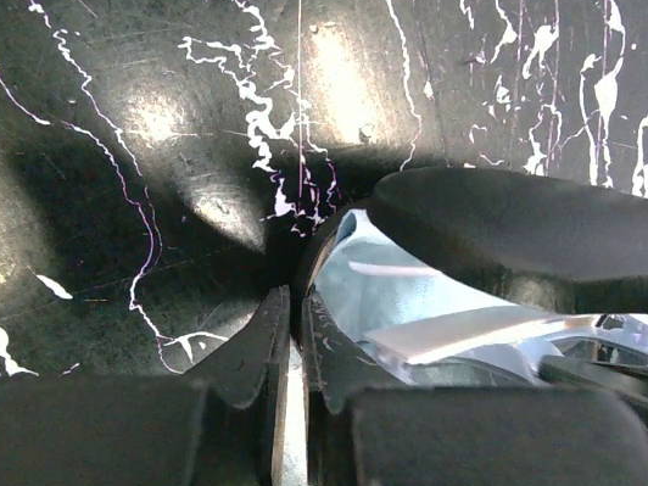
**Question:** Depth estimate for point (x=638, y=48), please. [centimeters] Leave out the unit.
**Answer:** 20.9

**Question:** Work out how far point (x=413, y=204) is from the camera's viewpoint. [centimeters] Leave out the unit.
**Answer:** 11.8

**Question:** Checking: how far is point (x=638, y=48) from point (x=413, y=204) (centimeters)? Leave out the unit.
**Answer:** 16.3

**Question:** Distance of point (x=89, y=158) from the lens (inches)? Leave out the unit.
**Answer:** 4.6

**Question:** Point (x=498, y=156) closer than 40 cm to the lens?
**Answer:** Yes.

